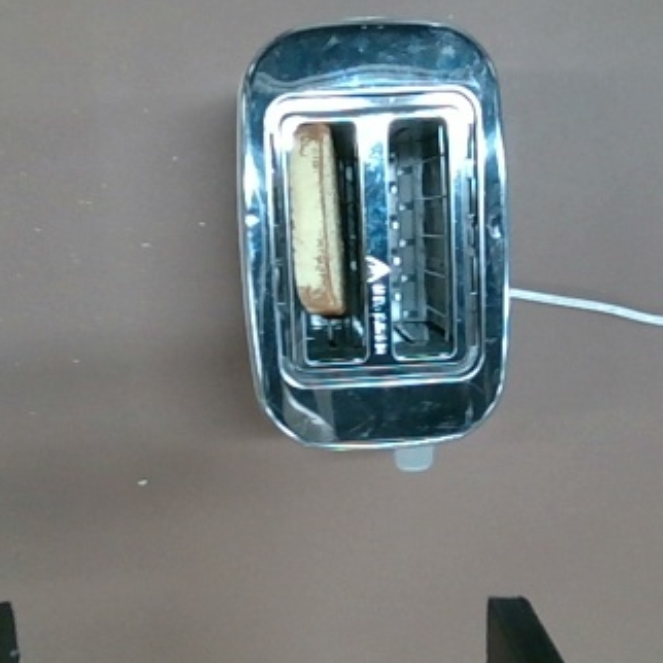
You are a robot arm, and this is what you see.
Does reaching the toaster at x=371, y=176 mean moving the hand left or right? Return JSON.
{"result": "right"}
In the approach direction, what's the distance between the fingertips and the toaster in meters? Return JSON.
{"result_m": 0.303}
